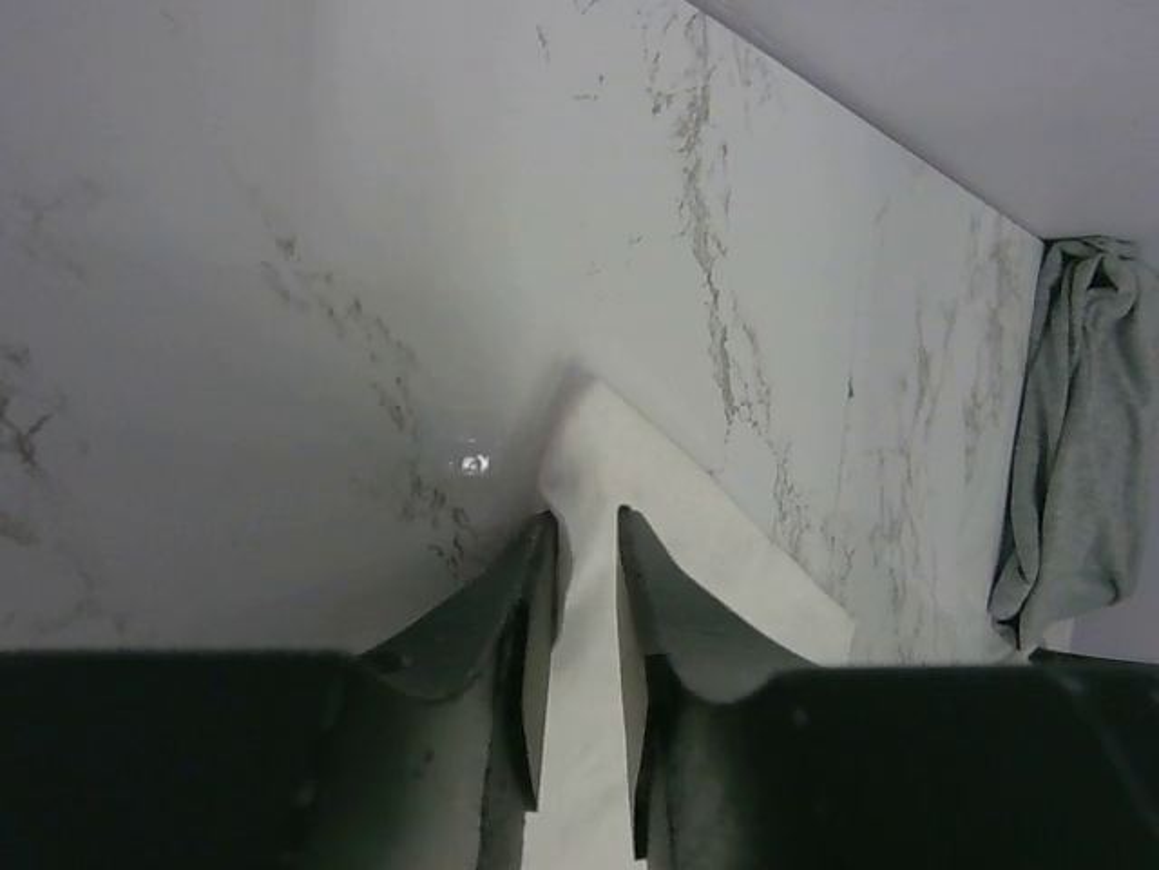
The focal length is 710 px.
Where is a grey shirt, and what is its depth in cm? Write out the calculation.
Location: (1078, 435)
Edge pixels: (1058, 620), (1117, 240)
Apparent span = √((1117 − 1058)² + (620 − 240)²) = 385 px
Actual span ≈ 23.4 cm
Depth = focal length × actual span / apparent span = 710 × 23.4 / 385 = 43.2 cm
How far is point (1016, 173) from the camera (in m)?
0.302
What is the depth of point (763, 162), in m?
0.197
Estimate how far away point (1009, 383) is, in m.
0.399
